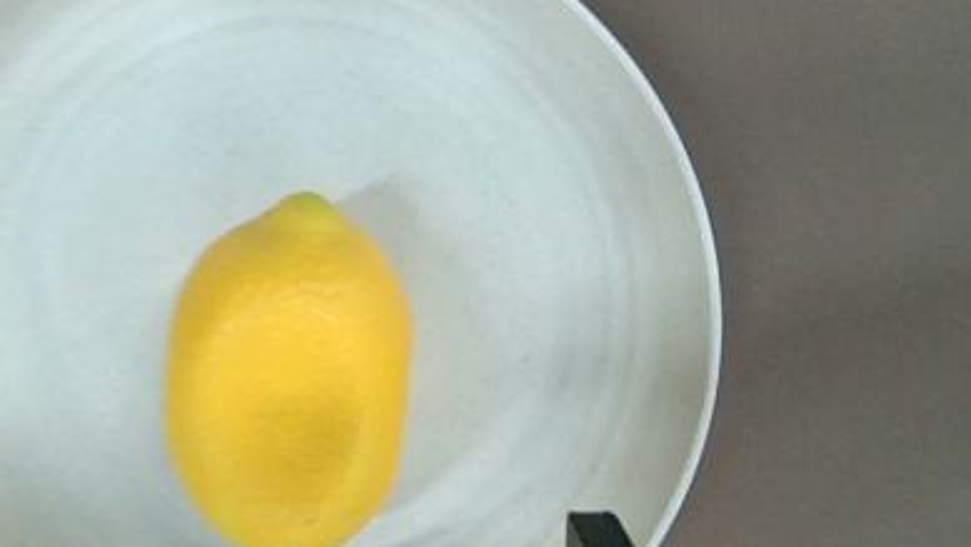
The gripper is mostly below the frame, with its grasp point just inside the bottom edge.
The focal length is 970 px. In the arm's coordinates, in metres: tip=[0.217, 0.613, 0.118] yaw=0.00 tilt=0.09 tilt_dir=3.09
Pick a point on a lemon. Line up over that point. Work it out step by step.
Lemon: at (293, 318)
Where the gripper would land: (316, 421)
Offset right in the image ≈ -0.005 m
Offset up in the image ≈ 0.022 m
Image right, in the arm's axes = (cos(yaw), sin(yaw)) = (cos(0.00), sin(0.00)) = (1.000, 0.000)
Image up, in the arm's axes = (-sin(yaw), cos(yaw)) = (0.000, 1.000)
Move = offset right · image right + offset up · image up = -0.005 · (1.000, 0.000) + 0.022 · (0.000, 1.000) = (-0.005, 0.022) m
Target = tip + move = (0.217, 0.613) + (-0.005, 0.022) = (0.212, 0.635) m
Distance to move = √((-0.005)² + 0.022²) = 0.023 m
Lined up before the move (within 0.02 m)? 0.023 ≥ 0.02, so no
